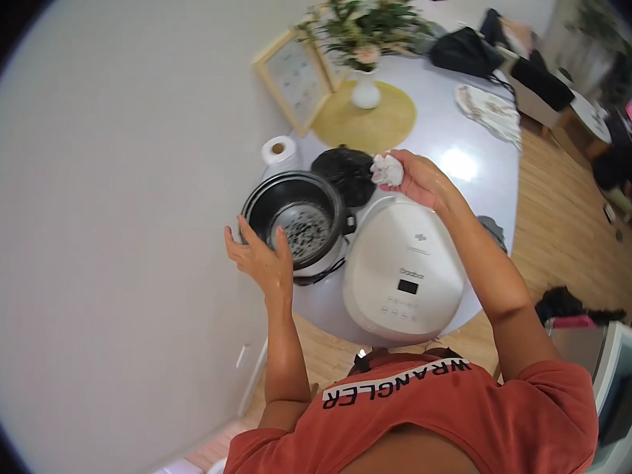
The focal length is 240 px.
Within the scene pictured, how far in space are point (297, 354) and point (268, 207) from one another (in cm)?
36.8

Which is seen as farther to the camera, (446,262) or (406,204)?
(406,204)

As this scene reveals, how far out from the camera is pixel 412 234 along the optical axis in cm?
40.6

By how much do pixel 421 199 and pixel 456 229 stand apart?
0.234 ft

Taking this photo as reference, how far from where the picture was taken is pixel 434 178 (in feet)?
1.037

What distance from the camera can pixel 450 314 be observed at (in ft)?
1.179

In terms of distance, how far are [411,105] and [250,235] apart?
720 millimetres

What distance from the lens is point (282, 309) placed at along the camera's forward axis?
0.349 m

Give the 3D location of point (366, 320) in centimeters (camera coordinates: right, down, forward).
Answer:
(8.7, 14.4, 39.9)

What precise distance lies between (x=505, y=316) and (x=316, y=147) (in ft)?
2.204

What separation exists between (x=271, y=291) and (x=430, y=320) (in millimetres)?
268

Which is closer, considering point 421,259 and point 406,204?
point 421,259

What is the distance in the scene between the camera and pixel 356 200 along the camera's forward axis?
0.612 m

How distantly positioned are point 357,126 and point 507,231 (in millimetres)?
567

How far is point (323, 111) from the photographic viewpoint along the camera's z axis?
2.598 ft

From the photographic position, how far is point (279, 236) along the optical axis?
1.288 feet

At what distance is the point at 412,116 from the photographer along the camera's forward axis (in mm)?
709

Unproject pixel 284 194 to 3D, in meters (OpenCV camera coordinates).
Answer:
(-0.078, -0.106, 0.605)

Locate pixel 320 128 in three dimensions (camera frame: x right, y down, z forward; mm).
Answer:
(11, -369, 764)

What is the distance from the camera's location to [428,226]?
1.336 feet
